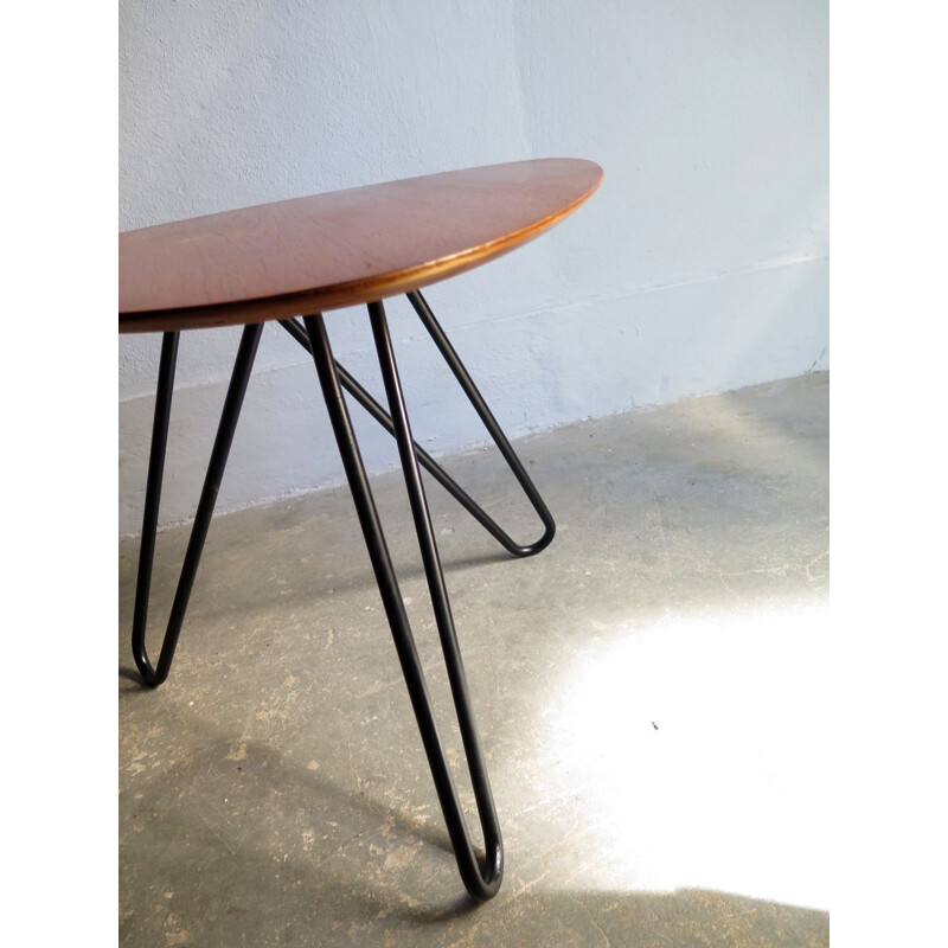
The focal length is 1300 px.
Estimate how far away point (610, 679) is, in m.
1.11
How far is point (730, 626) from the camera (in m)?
1.16
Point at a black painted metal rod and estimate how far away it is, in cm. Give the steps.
Location: (399, 616)
Edge pixels: (319, 318), (489, 896)
Size in the image = √((489 − 319)² + (896 − 318)²) = 602 px
Actual size ≈ 40.5 cm
Distance = focal length × actual size ÷ size in the image = 1300 × 40.5 ÷ 602 = 87.5 cm
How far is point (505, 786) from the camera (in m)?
1.00
